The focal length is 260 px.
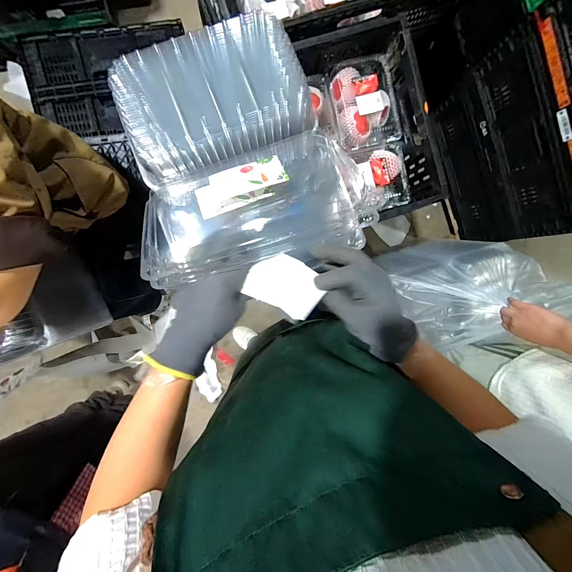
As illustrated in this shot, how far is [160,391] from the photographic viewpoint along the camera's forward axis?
0.27 m

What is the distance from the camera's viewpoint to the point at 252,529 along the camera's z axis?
174 millimetres

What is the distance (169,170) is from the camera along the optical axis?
0.36 meters

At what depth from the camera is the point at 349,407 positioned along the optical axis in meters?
0.23

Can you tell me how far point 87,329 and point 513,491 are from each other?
2.632ft

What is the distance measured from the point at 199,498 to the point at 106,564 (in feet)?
0.29

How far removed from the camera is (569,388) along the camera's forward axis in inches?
17.85

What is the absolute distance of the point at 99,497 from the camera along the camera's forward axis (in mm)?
252

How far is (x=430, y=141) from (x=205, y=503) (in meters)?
0.72

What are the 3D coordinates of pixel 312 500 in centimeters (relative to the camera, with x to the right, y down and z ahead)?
(1.8, 14.5, 17.7)

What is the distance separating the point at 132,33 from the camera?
1.02 metres

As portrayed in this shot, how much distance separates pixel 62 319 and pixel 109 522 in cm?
48.8

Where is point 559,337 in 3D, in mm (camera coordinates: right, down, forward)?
(484, 92, 462)

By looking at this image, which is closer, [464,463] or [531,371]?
[464,463]

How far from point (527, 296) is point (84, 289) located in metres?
1.05

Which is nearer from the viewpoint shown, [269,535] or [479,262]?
[269,535]

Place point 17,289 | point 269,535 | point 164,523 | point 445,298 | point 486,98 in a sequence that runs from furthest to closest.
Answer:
point 486,98 → point 445,298 → point 17,289 → point 164,523 → point 269,535

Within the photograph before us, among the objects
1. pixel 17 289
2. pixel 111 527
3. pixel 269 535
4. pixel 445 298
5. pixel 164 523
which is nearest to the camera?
pixel 269 535

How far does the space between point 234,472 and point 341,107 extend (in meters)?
0.73

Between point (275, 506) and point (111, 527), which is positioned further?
point (111, 527)

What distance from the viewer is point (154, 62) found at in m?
0.34

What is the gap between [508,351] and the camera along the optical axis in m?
0.62

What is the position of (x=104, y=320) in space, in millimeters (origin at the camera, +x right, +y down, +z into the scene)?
(-501, 94, 721)
